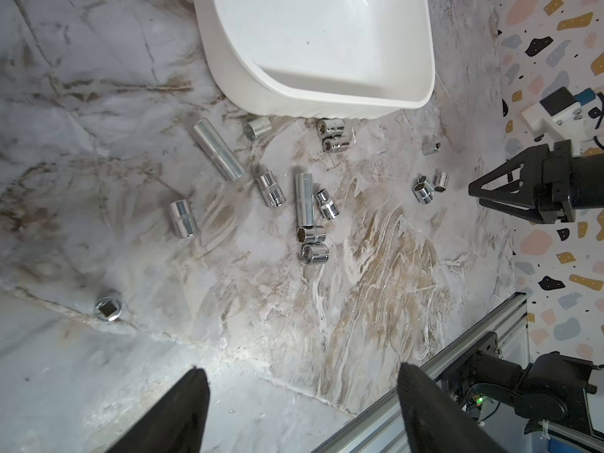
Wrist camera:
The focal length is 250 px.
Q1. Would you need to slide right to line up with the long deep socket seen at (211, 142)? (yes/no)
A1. No.

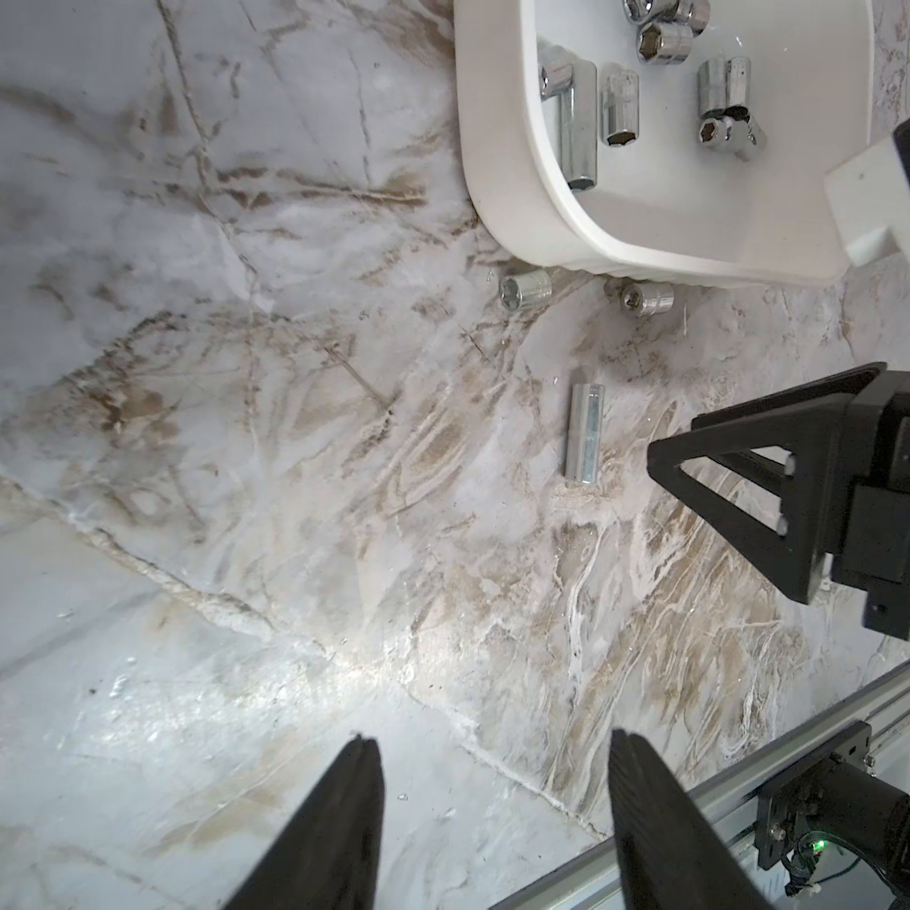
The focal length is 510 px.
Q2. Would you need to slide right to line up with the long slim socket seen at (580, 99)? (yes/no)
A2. Yes.

